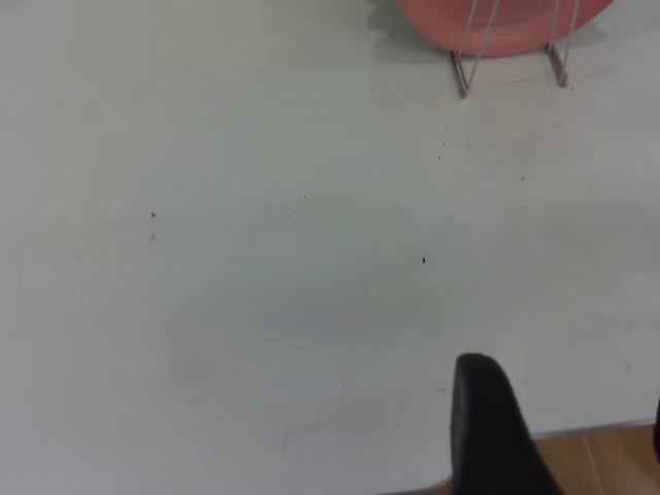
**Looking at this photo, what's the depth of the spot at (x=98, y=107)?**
55.8 centimeters.

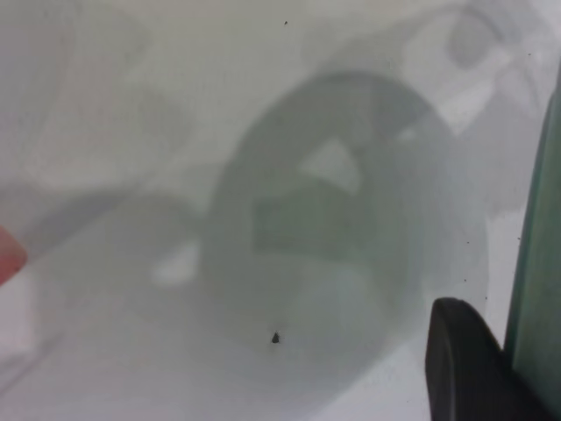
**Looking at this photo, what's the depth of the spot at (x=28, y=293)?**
21.5 centimeters.

